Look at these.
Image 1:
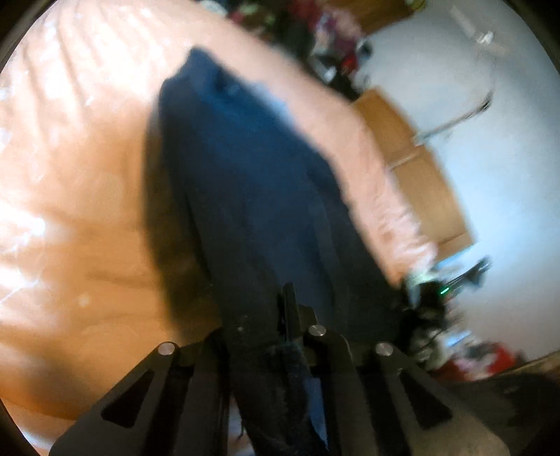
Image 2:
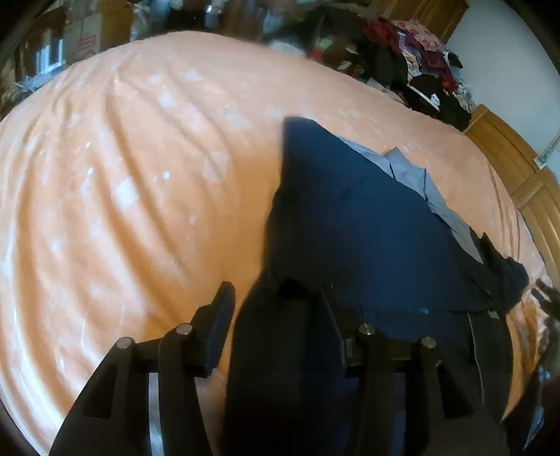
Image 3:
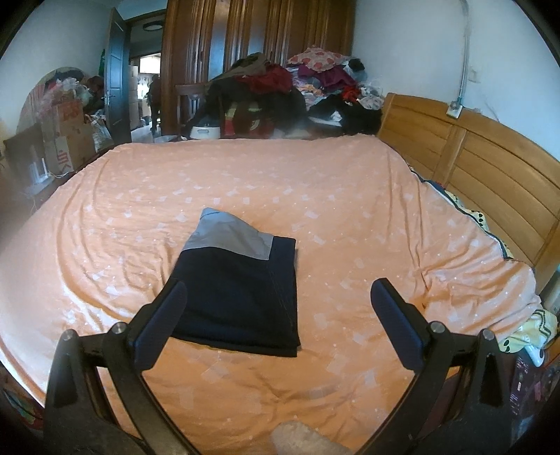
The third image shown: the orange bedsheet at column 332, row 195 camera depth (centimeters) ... 74
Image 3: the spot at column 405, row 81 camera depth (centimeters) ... 102
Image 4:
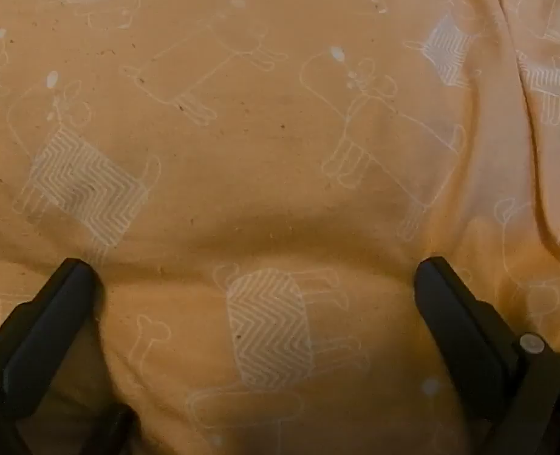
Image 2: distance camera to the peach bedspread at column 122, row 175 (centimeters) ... 12
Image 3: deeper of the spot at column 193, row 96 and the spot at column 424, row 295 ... spot at column 193, row 96
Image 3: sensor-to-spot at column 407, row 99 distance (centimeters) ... 102
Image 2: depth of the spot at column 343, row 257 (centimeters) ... 15
